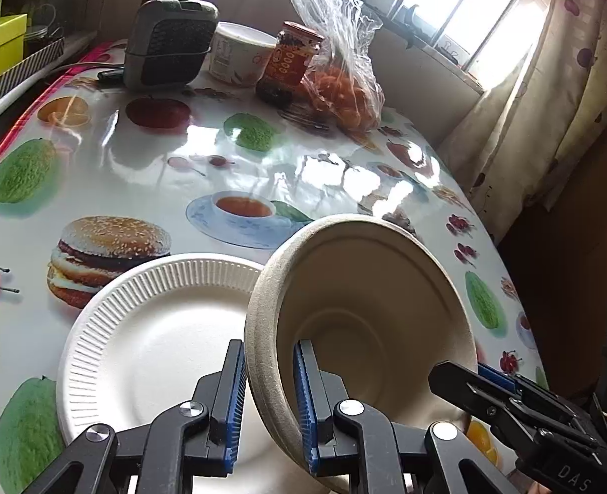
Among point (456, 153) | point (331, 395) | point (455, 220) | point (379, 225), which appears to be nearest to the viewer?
point (331, 395)

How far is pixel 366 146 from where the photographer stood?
1.644 feet

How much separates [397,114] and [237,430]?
77.8 cm

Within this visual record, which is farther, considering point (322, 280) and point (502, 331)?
point (502, 331)

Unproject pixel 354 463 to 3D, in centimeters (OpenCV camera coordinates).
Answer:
(1.5, 5.5, 6.4)

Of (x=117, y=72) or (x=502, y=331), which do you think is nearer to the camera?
(x=117, y=72)

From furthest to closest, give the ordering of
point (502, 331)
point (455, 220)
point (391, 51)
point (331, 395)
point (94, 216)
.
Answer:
point (391, 51)
point (455, 220)
point (502, 331)
point (94, 216)
point (331, 395)

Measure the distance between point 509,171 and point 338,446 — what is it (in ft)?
2.548

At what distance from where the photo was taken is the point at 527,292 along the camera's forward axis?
0.907 meters

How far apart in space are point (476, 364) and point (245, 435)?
5.43 inches

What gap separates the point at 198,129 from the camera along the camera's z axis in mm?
327

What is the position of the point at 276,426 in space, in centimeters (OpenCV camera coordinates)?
(-0.7, 5.7, 8.7)

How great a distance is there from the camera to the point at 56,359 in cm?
13.2

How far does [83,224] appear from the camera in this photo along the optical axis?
0.193m

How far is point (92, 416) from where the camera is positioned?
115 millimetres

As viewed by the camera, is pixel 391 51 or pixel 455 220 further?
pixel 391 51

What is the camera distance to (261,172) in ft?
1.059

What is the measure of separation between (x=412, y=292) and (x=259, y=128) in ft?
0.990

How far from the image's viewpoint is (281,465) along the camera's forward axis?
0.137 m

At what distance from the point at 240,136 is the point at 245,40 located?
179 mm

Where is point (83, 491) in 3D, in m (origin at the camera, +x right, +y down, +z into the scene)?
(-0.044, 0.051, 0.036)

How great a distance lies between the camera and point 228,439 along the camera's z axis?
66 millimetres

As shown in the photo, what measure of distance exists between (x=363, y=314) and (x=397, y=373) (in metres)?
0.042
